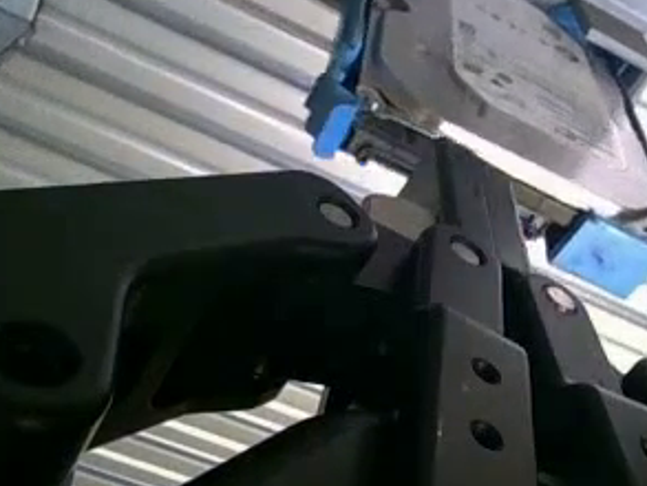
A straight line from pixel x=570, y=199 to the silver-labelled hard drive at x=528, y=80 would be 2 inches long.
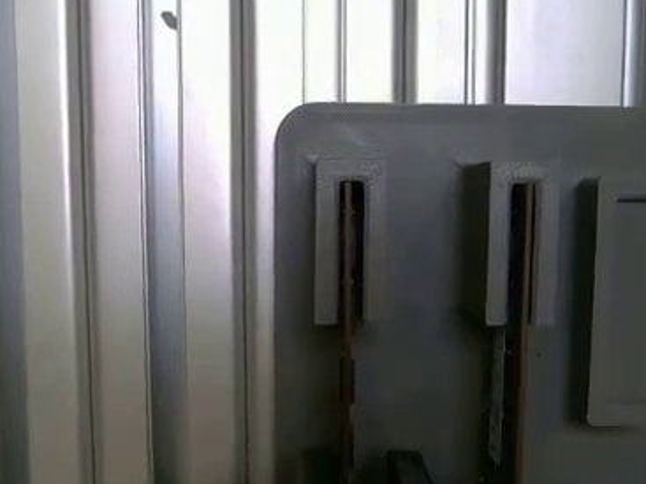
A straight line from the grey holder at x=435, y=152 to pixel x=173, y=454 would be 4 inches long.
